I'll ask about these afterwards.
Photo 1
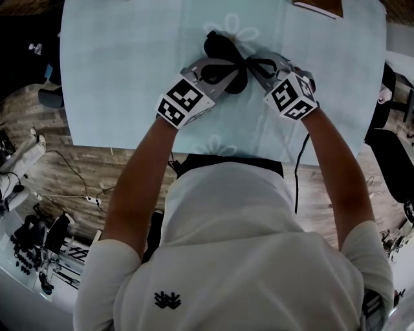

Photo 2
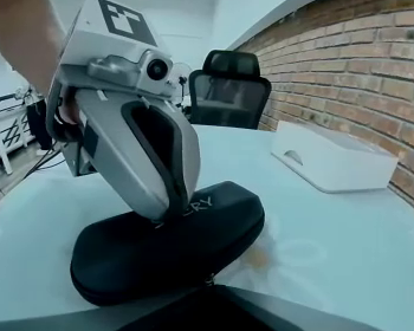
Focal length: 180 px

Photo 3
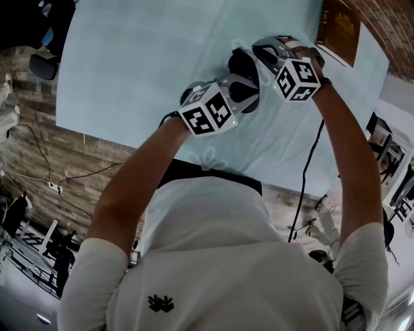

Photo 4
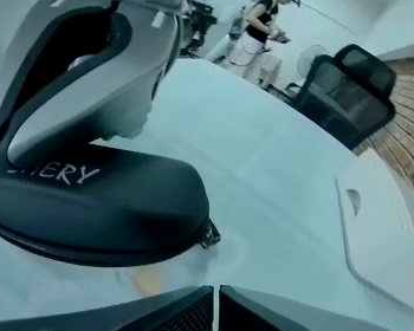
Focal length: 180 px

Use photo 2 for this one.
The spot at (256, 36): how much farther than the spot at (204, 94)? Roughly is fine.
Around 43cm

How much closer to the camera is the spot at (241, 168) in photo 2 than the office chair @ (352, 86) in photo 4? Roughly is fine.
40cm

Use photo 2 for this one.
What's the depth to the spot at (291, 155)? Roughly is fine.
Around 36cm

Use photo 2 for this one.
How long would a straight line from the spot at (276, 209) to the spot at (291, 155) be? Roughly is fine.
Around 19cm

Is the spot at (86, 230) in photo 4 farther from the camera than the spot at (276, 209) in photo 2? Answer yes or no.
No

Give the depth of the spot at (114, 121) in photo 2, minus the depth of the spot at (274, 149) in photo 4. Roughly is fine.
-18cm

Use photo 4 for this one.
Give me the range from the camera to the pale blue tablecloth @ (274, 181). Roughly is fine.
Around 22cm

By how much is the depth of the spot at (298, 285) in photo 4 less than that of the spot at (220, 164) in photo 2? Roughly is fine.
22cm

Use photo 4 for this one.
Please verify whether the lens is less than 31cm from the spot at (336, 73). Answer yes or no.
No

